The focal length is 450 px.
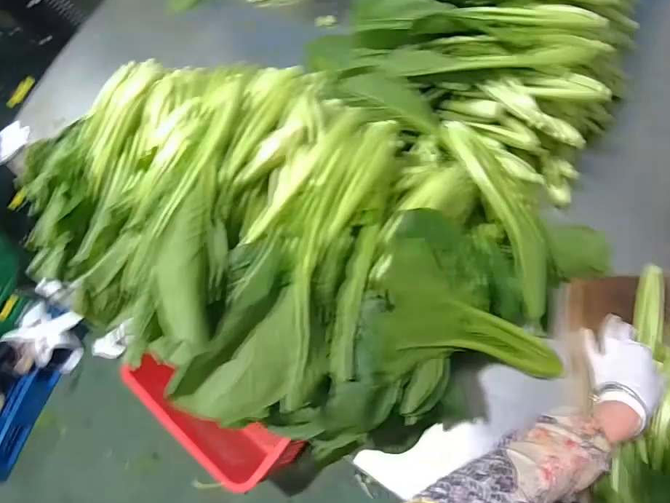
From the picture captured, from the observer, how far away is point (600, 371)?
1.255 ft

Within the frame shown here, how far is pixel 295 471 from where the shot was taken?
4.201 feet

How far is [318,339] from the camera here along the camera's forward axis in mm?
375

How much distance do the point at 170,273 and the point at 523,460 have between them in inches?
13.35

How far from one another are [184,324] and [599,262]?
46.5 centimetres

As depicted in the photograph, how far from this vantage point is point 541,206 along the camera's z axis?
1.666 feet

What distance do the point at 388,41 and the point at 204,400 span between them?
461 mm

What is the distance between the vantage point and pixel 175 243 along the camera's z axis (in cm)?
39.5

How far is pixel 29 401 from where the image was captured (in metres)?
1.61

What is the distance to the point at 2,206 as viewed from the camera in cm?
156.0

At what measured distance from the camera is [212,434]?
1.24 m

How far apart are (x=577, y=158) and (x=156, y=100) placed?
0.54 m

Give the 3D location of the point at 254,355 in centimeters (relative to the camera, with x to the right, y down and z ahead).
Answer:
(-6.9, 8.8, 36.9)

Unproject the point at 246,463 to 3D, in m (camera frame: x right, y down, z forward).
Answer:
(-0.244, 0.608, 1.160)

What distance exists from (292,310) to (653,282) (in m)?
0.42

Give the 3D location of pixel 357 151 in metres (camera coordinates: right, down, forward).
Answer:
(0.023, -0.095, 0.419)

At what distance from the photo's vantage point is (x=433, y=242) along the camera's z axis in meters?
0.40

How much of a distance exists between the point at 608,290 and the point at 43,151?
3.018 ft
